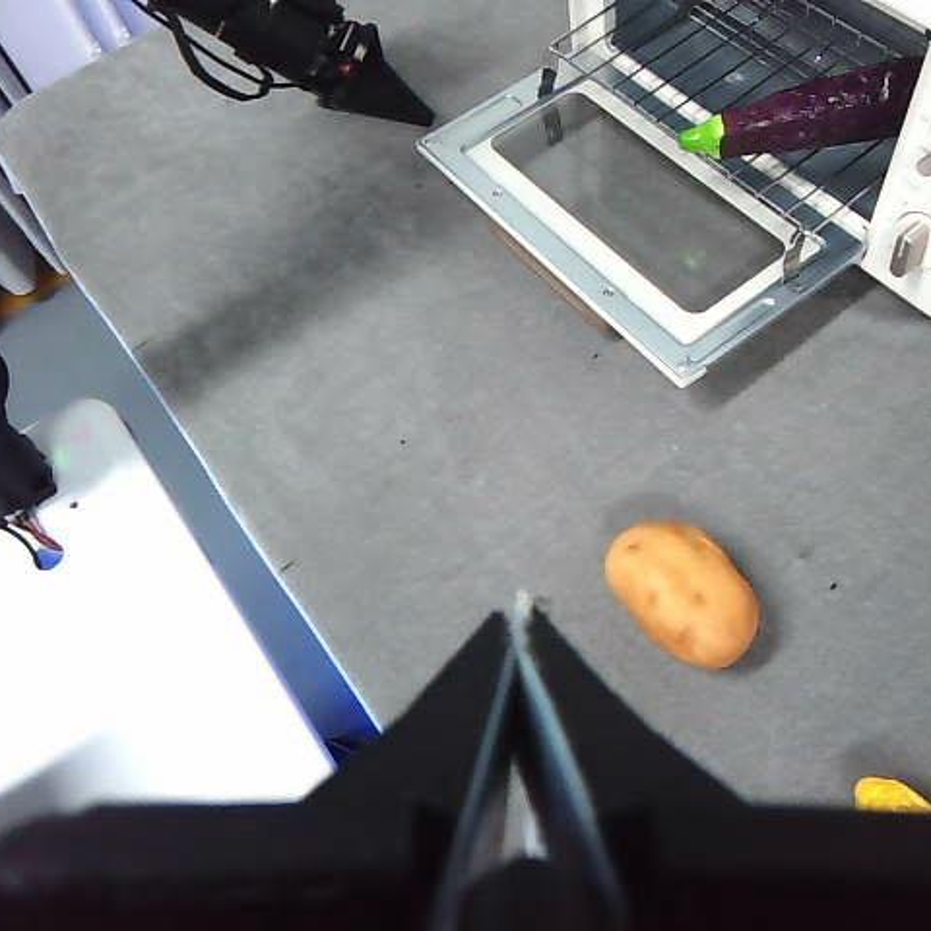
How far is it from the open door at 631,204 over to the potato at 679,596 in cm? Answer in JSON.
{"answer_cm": 33.5}
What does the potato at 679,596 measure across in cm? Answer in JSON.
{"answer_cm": 6.2}
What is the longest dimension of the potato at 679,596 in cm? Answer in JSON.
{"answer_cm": 8.9}
